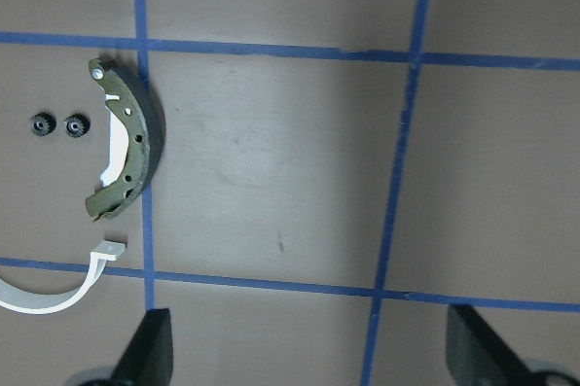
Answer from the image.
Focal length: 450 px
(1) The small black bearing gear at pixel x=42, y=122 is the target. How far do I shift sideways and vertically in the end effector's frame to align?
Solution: 24.3 cm left, 5.6 cm up
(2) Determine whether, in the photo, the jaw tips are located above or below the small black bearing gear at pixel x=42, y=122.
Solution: Below
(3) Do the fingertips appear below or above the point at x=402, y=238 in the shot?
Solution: Below
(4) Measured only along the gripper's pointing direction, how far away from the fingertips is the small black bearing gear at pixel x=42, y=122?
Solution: Approx. 29.7 cm
